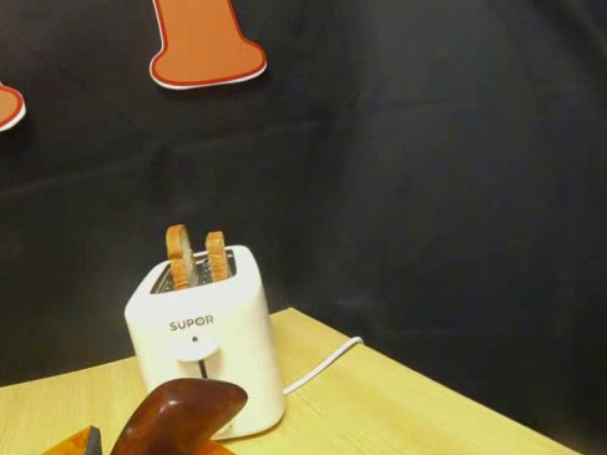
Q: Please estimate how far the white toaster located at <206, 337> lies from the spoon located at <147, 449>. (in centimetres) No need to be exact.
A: Roughly 21 centimetres.
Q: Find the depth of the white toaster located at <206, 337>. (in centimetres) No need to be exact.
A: Roughly 30 centimetres.
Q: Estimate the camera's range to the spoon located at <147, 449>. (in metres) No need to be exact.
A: Roughly 0.10 metres.
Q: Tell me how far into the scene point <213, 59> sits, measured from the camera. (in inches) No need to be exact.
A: Roughly 18 inches.
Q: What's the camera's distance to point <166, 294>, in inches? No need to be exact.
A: Roughly 12 inches.
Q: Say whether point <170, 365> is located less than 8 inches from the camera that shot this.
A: No.
